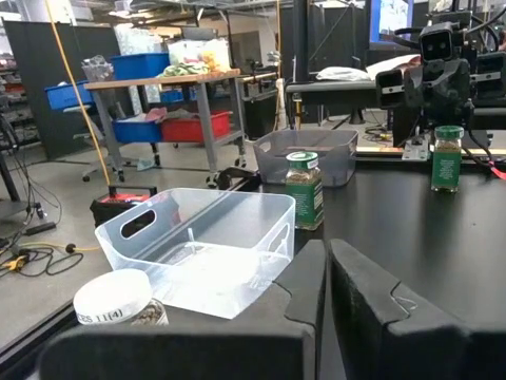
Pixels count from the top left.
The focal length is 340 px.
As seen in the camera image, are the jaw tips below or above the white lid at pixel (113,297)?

In the camera image, the jaw tips are above the white lid at pixel (113,297).

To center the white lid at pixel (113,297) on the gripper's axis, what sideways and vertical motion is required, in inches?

Move 5in to the left and 3in down.

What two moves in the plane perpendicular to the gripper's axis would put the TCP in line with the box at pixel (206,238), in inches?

You'd move 5in to the left and 7in down.

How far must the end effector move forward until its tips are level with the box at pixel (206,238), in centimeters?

33cm forward.

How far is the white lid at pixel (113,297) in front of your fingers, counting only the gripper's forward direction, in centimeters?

8cm ahead.

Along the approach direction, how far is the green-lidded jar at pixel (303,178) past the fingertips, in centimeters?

36cm from the fingertips.

